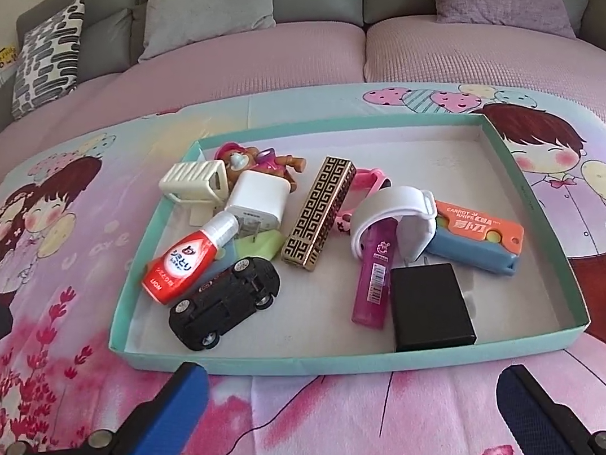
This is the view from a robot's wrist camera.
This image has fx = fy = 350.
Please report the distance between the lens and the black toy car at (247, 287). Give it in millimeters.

about 208 millimeters

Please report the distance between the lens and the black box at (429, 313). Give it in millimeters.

about 177 millimeters

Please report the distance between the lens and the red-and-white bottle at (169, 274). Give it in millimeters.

about 196 millimeters

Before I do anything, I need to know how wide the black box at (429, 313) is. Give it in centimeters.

about 4.0 centimeters

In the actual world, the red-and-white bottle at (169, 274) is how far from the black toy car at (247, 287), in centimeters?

about 5.2 centimeters

